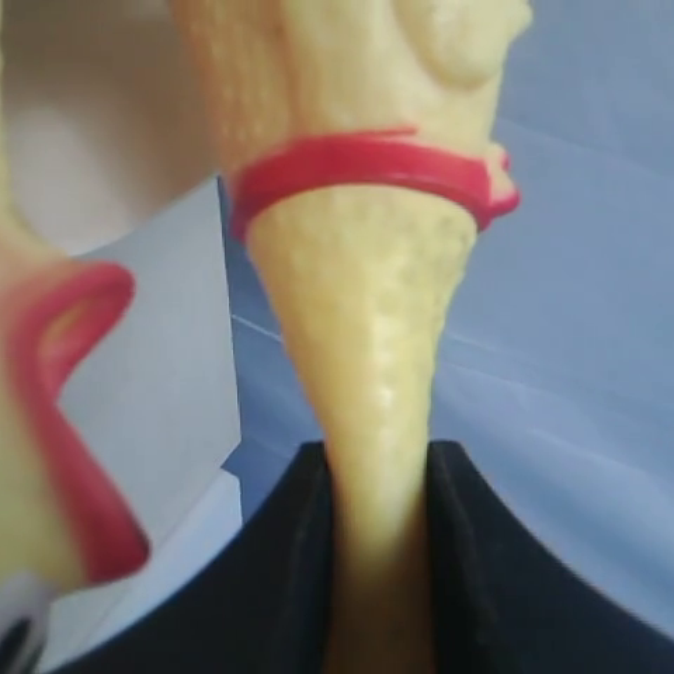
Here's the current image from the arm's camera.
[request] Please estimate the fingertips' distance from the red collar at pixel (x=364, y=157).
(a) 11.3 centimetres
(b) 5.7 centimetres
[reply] (b)
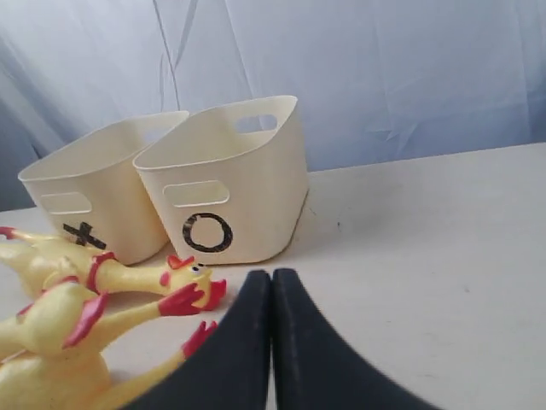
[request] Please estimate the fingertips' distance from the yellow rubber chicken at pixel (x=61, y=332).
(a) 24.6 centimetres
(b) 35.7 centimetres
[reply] (a)
